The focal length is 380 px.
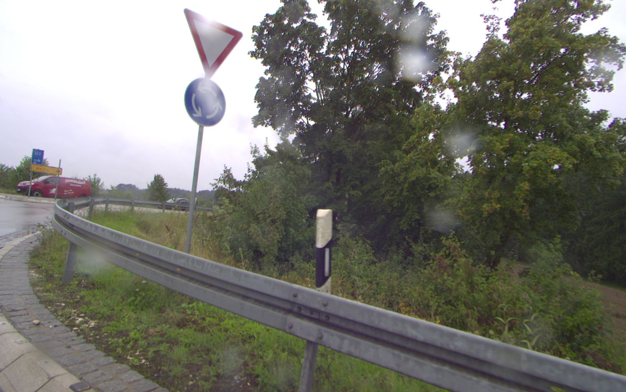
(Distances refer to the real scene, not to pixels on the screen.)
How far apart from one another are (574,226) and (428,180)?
5.10m

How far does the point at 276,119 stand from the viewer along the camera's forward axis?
15.3 meters

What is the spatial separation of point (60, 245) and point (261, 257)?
385cm

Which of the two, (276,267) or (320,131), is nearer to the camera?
(276,267)

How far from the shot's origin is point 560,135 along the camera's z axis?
25.3ft

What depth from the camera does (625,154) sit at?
26.7ft

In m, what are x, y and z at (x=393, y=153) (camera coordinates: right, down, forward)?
(3.07, -1.55, 14.62)

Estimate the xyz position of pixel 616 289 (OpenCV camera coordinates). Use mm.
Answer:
(54742, 16259, 70038)

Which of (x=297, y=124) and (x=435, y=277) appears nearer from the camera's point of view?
(x=435, y=277)

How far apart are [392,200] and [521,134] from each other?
6.21m

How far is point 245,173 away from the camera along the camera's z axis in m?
13.9

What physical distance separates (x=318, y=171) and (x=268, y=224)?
1002cm

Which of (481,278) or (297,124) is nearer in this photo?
(481,278)

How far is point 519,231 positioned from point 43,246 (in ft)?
30.2

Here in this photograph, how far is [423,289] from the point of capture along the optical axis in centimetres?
650

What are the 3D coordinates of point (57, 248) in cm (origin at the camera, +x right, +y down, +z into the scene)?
(-429, 84, 621)

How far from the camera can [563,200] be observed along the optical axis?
889 centimetres

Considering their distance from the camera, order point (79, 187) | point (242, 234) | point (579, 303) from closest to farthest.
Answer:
point (579, 303)
point (242, 234)
point (79, 187)

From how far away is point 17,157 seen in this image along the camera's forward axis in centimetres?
2288

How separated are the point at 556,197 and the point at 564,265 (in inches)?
64.7

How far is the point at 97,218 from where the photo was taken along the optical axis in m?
12.2

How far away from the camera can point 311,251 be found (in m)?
8.72

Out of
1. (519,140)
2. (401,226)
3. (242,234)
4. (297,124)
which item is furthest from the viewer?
(297,124)
